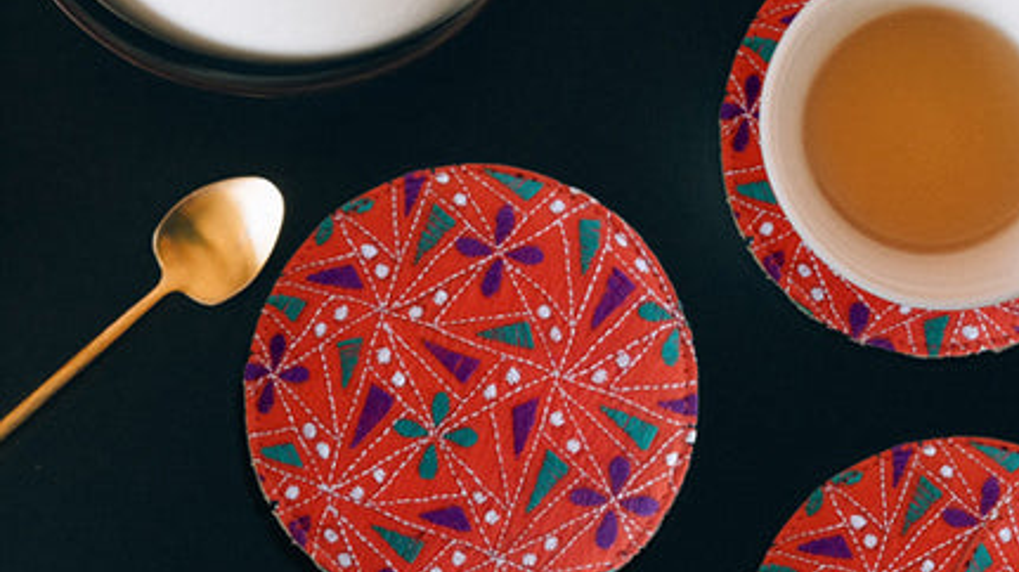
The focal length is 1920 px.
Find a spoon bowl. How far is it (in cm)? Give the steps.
Pixel: (218, 237)
Edges: (169, 284), (273, 185)
Size in the image = √((273 − 169)² + (284 − 185)²) = 144 px
Actual size ≈ 3.3 cm
Depth = focal length × actual size ÷ size in the image = 1920 × 3.3 ÷ 144 = 44.0 cm
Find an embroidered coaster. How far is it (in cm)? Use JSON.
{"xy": [474, 393], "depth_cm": 45.1}
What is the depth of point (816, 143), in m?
0.440
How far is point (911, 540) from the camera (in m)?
0.454
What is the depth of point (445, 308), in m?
0.451
